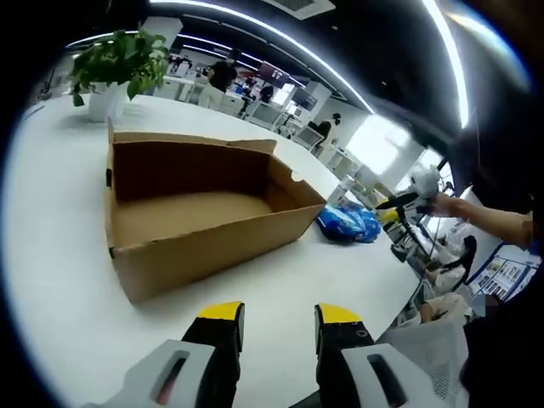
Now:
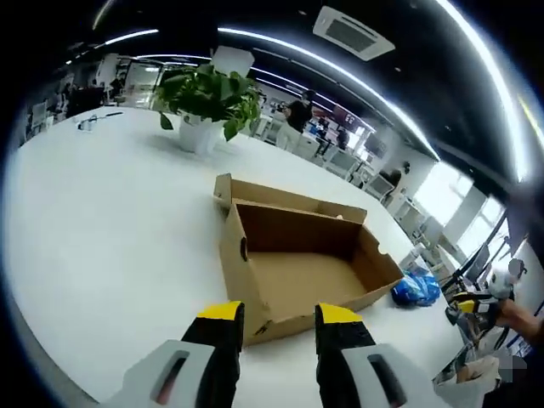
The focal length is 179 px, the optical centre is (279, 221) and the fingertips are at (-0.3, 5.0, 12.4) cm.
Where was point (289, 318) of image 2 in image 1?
[139, 245]
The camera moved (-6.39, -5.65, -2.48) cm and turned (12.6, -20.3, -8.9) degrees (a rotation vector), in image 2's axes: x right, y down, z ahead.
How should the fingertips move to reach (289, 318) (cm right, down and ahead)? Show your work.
In image 1: (139, 245)
Lens distortion: too large to triangulate
Estimated depth ≈ 13.2 cm
Right of the camera ≈ 0.8 cm
Down from the camera ≈ 8.0 cm
From the fingertips = (right, down, depth) − fingertips = (0.8, 8.0, 13.2) − (-0.3, 5.0, 12.4) = (1.1, 3.0, 0.8) cm
Is that point where the fingertips would close? no
